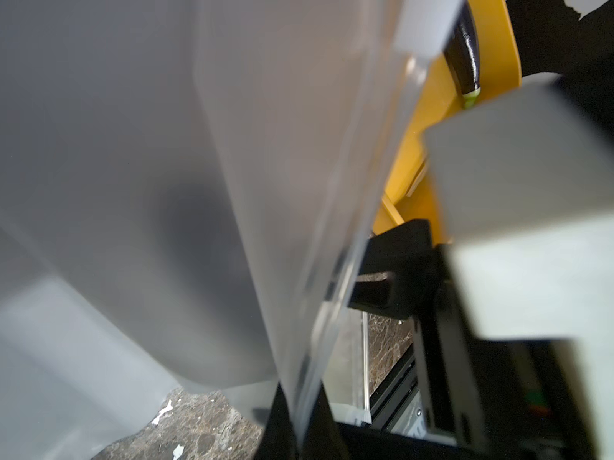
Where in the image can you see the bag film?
(134, 160)

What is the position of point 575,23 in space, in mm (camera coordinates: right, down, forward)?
(416, -301, 412)

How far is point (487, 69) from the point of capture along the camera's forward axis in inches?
16.34

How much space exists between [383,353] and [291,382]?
1.050 feet

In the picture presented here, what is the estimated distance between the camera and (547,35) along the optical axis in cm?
43.6

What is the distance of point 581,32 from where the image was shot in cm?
41.3

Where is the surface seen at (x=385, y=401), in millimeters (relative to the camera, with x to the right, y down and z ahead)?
(109, 222, 369)

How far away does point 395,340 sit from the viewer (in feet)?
1.228

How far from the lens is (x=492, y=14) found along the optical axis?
37.0 cm

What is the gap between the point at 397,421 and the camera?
1.260 ft

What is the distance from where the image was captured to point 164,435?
0.686 ft

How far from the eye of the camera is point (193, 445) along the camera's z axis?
0.731 ft

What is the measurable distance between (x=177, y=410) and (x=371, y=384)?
242mm
